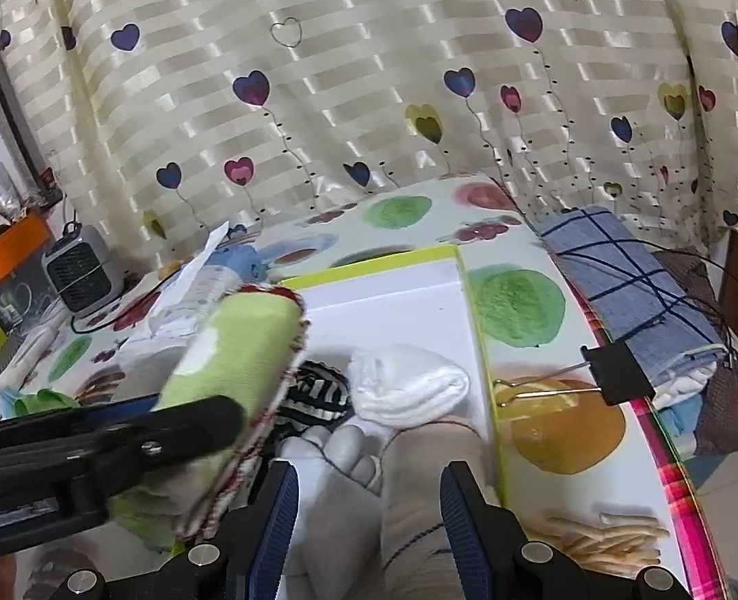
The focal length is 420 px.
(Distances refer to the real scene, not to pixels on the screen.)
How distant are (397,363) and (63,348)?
57.6cm

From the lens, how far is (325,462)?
0.540 ft

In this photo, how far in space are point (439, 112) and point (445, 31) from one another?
0.139 m

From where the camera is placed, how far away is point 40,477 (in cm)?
6.7

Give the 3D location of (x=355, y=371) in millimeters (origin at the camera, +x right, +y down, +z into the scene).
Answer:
(-6, 33, 194)

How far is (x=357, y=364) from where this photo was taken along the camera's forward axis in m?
0.203

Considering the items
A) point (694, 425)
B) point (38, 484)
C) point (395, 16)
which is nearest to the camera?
point (38, 484)

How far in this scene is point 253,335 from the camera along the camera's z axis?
0.555 ft

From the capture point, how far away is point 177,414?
0.418 ft

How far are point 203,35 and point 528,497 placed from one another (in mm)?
741

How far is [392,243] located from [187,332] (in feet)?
0.763

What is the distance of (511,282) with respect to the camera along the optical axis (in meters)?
0.318

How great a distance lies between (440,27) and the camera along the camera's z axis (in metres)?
0.525

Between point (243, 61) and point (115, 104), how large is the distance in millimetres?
232

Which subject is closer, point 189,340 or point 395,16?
point 189,340

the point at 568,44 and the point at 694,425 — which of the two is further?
the point at 568,44

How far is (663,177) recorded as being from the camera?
25.14 inches

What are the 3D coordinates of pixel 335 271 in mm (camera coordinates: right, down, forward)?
(-27, -24, 343)

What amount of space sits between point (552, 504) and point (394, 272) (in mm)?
219

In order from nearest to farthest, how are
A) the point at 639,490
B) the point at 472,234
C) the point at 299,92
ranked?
the point at 639,490
the point at 472,234
the point at 299,92

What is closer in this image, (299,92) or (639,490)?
(639,490)

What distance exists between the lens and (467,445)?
158 mm

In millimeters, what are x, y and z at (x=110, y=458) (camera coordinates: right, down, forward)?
(-69, 39, 90)
